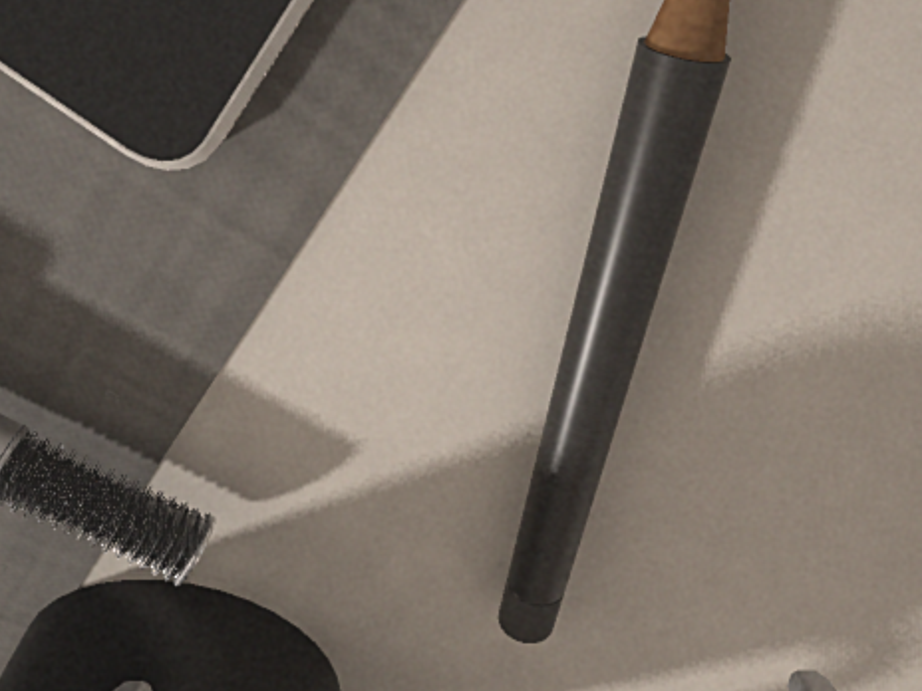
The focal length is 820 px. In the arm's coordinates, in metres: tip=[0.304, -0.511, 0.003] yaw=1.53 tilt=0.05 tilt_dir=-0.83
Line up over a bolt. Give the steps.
Bolt: at (6, 459)
Where the gripper would land: (482, 366)
Offset right in the image ≈ -0.086 m
Offset up in the image ≈ -0.010 m
Image right, in the arm's axes = (cos(yaw), sin(yaw)) = (cos(1.53), sin(1.53)) = (0.041, 0.999)
Image up, in the arm's axes = (-sin(yaw), cos(yaw)) = (-0.999, 0.041)
Move = offset right × image right + offset up × image up = -0.086 × (0.041, 0.999) + (-0.010) × (-0.999, 0.041) = (0.006, -0.086) m
Target = tip + move = (0.304, -0.511) + (0.006, -0.086) = (0.310, -0.597) m
Distance to move = √(0.006² + (-0.086)²) = 0.086 m
Lined up before the move (within 0.02 m)? 0.086 ≥ 0.02, so no
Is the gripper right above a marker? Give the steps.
Marker: at (620, 275)
Where the gripper would land: (482, 366)
Offset right in the image ≈ 0.022 m
Offset up in the image ≈ 0.026 m
Image right, in the arm's axes = (cos(yaw), sin(yaw)) = (cos(1.53), sin(1.53)) = (0.041, 0.999)
Image up, in the arm's axes = (-sin(yaw), cos(yaw)) = (-0.999, 0.041)
Move = offset right × image right + offset up × image up = 0.022 × (0.041, 0.999) + 0.026 × (-0.999, 0.041) = (-0.025, 0.023) m
Target = tip + move = (0.304, -0.511) + (-0.025, 0.023) = (0.279, -0.488) m
Distance to move = √((-0.025)² + 0.023²) = 0.034 m
Lined up (within 0.02 m)? 0.034 ≥ 0.02, so no
